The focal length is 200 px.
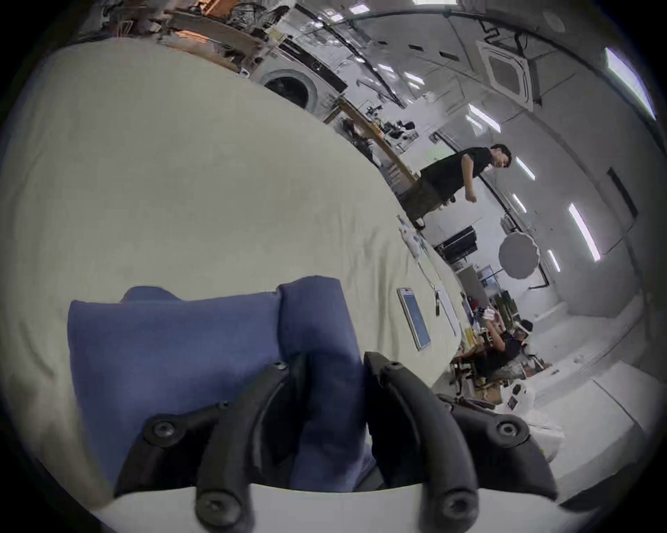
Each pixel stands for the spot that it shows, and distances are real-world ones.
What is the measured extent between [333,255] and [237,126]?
32.1cm

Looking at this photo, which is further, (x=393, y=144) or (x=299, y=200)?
(x=393, y=144)

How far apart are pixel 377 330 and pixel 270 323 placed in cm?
19.9

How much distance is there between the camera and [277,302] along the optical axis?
188 mm

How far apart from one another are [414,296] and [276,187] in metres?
0.428

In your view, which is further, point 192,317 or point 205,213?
point 205,213

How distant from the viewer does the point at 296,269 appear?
0.247 meters

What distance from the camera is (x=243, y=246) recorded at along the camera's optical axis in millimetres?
201

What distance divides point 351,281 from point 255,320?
190 millimetres

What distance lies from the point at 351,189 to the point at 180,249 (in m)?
0.503

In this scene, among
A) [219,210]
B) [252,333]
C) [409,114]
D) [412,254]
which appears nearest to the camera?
[252,333]

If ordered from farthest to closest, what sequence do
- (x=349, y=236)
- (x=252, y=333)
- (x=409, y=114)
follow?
(x=409, y=114) > (x=349, y=236) > (x=252, y=333)

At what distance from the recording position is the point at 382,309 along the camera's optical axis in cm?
35.5

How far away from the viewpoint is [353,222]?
44.2 cm

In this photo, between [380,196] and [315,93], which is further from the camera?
[315,93]

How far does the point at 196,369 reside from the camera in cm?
8.9

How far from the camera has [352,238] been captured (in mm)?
402

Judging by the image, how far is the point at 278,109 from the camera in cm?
51.3

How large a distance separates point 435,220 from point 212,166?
16.461ft

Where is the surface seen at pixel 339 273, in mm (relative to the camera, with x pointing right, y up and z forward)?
(9, -10, 312)

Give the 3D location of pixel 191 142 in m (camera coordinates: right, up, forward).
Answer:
(-0.203, 0.178, 0.197)

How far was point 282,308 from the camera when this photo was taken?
18.3 cm

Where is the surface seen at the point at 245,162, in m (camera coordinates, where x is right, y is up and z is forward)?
(-0.141, 0.167, 0.267)
